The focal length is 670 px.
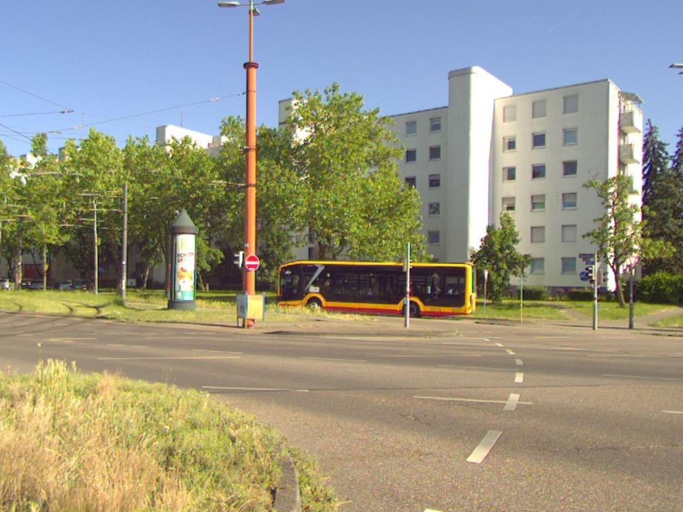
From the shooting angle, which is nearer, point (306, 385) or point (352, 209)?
point (306, 385)

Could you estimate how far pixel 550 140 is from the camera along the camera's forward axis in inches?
2529

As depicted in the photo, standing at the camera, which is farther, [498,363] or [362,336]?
[362,336]

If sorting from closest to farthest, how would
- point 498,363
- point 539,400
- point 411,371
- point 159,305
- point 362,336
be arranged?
point 539,400
point 411,371
point 498,363
point 362,336
point 159,305

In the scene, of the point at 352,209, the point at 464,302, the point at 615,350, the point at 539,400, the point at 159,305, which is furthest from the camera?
the point at 352,209

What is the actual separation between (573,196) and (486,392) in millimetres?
57210

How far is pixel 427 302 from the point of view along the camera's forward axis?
4009 centimetres

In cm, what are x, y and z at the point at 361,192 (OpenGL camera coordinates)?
(140, 483, -5432)

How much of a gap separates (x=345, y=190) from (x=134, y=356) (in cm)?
3520

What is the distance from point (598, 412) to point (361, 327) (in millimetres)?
16025

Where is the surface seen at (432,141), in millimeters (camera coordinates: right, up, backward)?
(8898, 11154, -70502)

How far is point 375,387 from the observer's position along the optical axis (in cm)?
908

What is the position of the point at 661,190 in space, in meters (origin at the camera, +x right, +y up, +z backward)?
(35.12, 7.02, -81.81)

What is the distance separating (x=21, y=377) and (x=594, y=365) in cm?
1032

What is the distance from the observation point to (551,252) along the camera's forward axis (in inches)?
2511

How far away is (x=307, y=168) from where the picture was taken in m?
53.1

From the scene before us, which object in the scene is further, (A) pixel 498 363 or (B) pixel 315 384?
(A) pixel 498 363

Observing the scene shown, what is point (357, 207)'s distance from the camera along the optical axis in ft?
156

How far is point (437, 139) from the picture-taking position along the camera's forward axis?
230 feet

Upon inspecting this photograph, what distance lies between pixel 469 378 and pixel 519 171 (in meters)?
57.4

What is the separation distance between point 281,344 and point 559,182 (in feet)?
174

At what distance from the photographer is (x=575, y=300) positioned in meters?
51.3

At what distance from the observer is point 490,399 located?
8.71 meters
